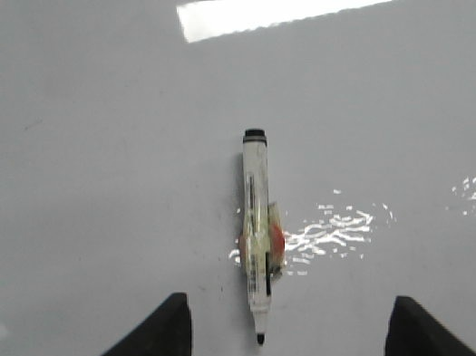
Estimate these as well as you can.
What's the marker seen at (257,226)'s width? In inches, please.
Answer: 0.6
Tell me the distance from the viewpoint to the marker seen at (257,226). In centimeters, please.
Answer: 27.0
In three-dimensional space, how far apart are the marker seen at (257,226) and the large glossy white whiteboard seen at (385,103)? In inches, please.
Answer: 5.0
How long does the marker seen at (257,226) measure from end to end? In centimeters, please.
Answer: 13.2
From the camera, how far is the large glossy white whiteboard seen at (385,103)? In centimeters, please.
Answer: 31.2
